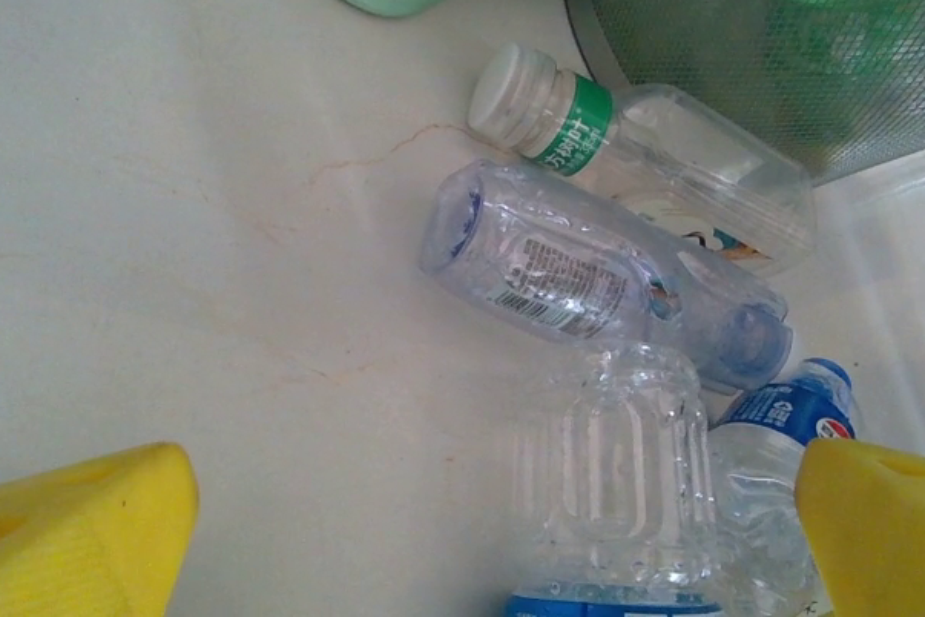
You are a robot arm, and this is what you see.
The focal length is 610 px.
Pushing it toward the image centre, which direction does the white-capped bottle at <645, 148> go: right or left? Left.
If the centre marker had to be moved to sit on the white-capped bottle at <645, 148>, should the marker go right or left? Right.
